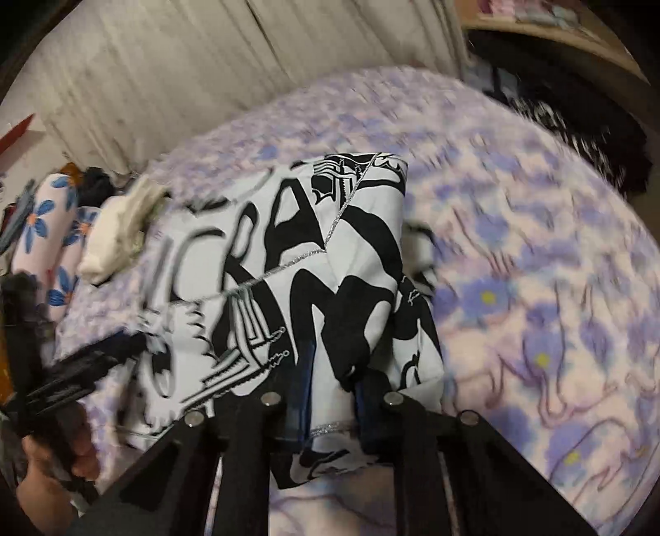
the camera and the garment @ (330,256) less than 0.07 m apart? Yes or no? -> no
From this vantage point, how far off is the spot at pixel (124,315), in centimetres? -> 36.1 cm
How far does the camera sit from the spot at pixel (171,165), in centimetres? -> 84.9 cm
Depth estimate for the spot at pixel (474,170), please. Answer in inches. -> 11.0 in
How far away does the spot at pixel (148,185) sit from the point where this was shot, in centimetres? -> 52.0 cm
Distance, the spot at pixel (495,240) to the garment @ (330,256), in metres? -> 0.178 m
